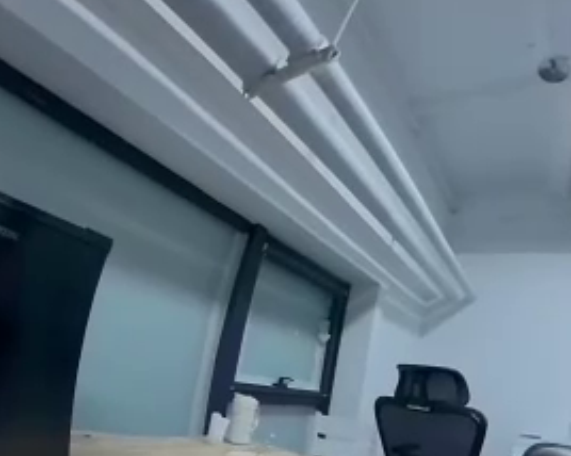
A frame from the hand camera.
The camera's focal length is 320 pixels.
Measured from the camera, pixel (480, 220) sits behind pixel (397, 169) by 151 centimeters.
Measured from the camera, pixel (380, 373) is 213 centimeters away.
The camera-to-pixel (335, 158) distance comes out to 152 centimeters.
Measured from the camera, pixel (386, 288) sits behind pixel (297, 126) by 93 centimeters.
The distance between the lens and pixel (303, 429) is 195 centimeters.
